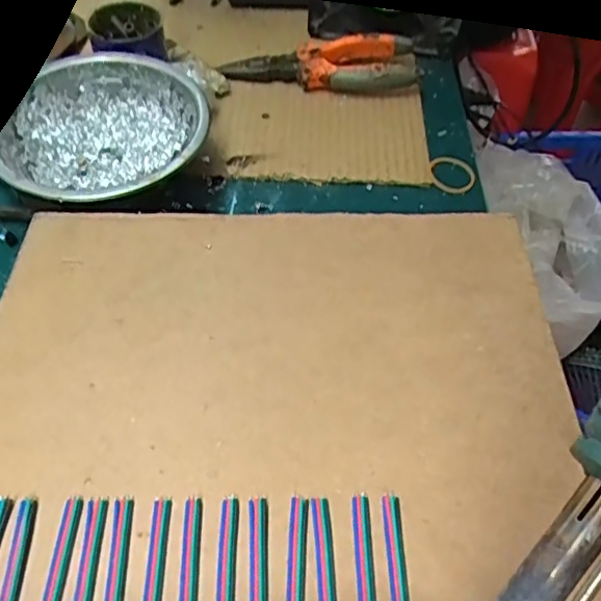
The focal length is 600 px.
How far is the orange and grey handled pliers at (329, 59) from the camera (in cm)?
44.2
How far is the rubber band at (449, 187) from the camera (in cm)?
39.7
